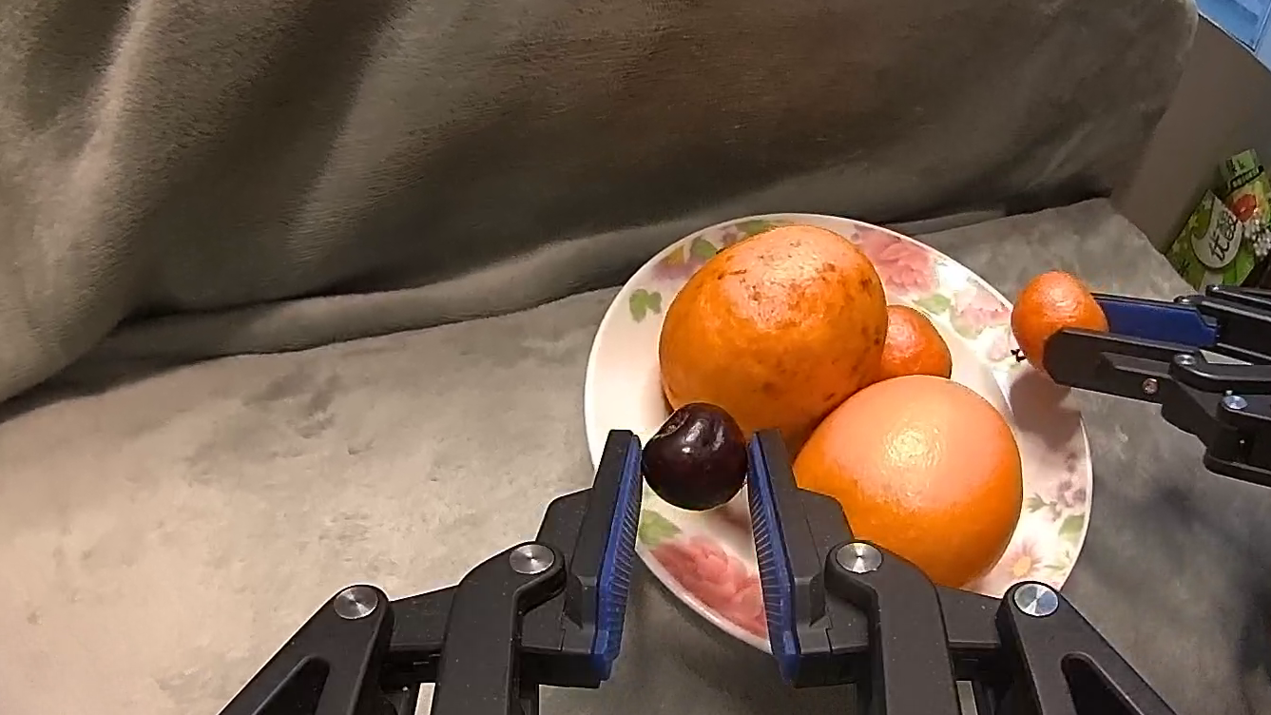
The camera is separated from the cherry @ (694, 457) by 12.1 cm.
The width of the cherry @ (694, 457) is 2.4 cm.
